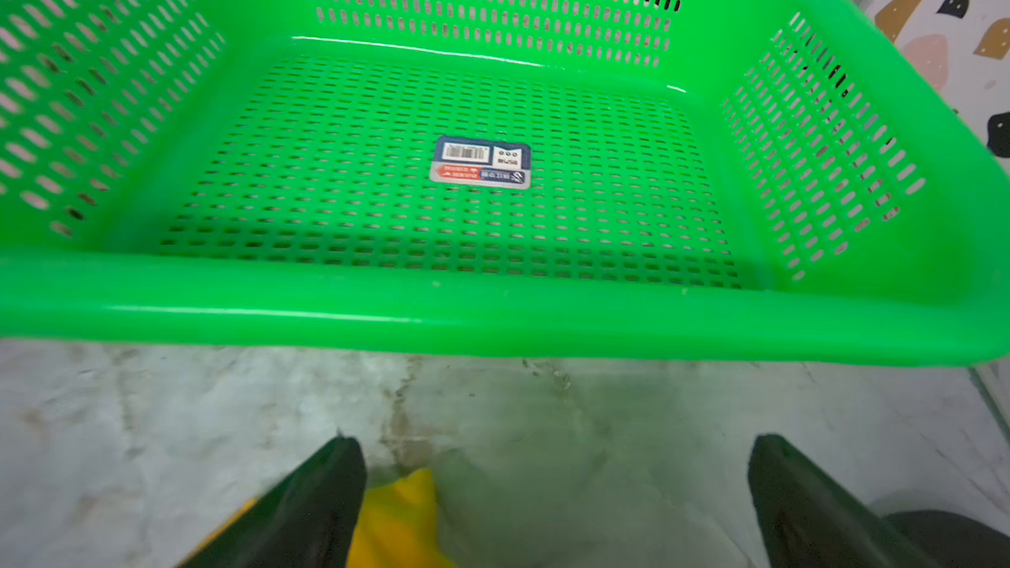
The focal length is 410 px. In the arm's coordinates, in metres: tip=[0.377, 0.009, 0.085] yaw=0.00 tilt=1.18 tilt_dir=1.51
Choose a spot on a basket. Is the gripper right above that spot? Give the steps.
Basket: at (491, 308)
Going straight down, the gripper lands at: (532, 509)
Gap right in the image ≈ -0.019 m
Gap up in the image ≈ 0.019 m
Image right, in the arm's axes = (cos(yaw), sin(yaw)) = (cos(0.00), sin(0.00)) = (1.000, 0.000)
Image up, in the arm's axes = (-sin(yaw), cos(yaw)) = (0.000, 1.000)
Move = gap right × image right + gap up × image up = -0.019 × (1.000, 0.000) + 0.019 × (0.000, 1.000) = (-0.019, 0.019) m
New position = tip + move = (0.377, 0.009) + (-0.019, 0.019) = (0.358, 0.028) m
Distance to move = √((-0.019)² + 0.019²) = 0.027 m
Lined up (within 0.02 m)? 0.027 ≥ 0.02, so no
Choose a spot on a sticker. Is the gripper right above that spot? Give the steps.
Sticker: at (481, 161)
Going straight down, the gripper lands at: (532, 509)
Gap right in the image ≈ -0.039 m
Gap up in the image ≈ 0.155 m
Image right, in the arm's axes = (cos(yaw), sin(yaw)) = (cos(0.00), sin(0.00)) = (1.000, 0.000)
Image up, in the arm's axes = (-sin(yaw), cos(yaw)) = (0.000, 1.000)
Move = gap right × image right + gap up × image up = -0.039 × (1.000, 0.000) + 0.155 × (0.000, 1.000) = (-0.039, 0.155) m
New position = tip + move = (0.377, 0.009) + (-0.039, 0.155) = (0.338, 0.164) m
Distance to move = √((-0.039)² + 0.155²) = 0.160 m
Lined up (within 0.02 m)? 0.160 ≥ 0.02, so no
